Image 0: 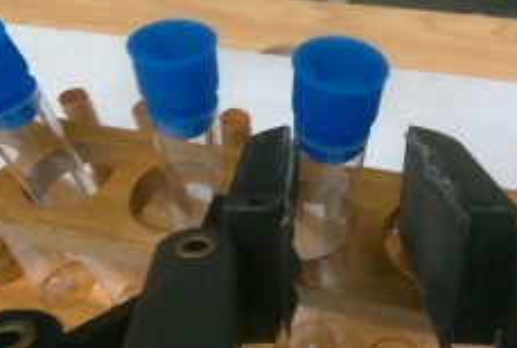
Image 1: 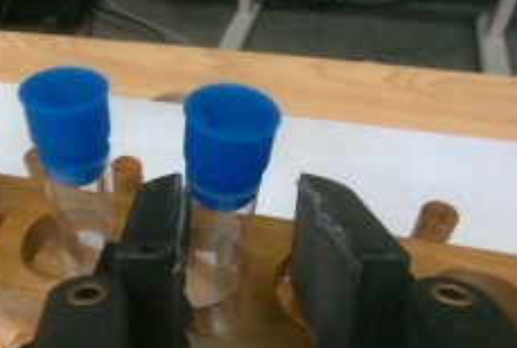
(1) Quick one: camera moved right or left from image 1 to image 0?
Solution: left
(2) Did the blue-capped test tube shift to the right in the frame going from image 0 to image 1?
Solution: no
